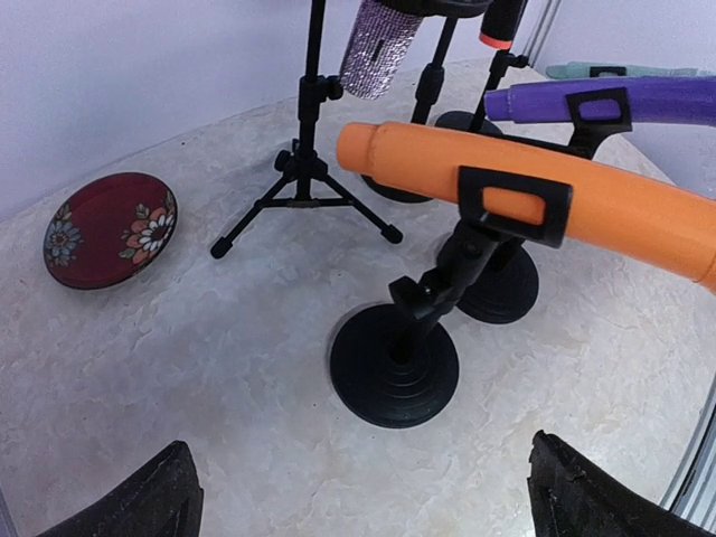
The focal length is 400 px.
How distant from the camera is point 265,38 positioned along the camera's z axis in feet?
1.435

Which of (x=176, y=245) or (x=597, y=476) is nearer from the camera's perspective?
(x=597, y=476)

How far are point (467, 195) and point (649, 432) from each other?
1.254 feet

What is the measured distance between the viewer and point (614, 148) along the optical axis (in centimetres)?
63.8

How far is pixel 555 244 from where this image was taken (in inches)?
5.59

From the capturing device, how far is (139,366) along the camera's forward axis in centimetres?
30.1

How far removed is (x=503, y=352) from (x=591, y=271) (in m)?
0.187

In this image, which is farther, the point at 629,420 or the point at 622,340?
the point at 622,340

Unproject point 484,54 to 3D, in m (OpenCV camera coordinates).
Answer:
(0.275, -0.470, 0.748)

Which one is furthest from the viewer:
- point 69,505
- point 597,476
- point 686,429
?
point 686,429

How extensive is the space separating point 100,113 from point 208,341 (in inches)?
11.97

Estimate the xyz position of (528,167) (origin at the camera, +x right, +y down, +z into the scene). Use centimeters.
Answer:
(6.4, -3.9, 13.7)

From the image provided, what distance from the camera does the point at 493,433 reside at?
0.312 meters

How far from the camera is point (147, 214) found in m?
0.384

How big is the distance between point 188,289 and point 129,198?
144 mm

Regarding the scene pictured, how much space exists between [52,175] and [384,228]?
16.28 inches

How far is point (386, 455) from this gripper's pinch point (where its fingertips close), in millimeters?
222

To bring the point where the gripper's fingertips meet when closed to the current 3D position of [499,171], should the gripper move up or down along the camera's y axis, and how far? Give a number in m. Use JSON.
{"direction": "up", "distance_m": 0.088}

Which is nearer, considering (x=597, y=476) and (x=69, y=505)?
(x=597, y=476)

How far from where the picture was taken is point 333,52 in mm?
523

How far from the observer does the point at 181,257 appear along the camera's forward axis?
369mm

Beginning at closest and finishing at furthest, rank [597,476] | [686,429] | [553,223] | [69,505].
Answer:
[597,476]
[553,223]
[69,505]
[686,429]

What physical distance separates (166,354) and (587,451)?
1.312 ft

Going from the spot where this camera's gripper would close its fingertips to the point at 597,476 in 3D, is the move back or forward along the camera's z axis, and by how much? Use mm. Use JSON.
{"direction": "back", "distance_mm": 27}

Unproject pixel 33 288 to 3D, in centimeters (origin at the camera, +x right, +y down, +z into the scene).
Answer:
(-34.5, 2.0, 31.9)

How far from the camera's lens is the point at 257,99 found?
51.0 centimetres

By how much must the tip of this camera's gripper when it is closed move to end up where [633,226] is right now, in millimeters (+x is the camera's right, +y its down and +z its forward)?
(100, -67, 27)
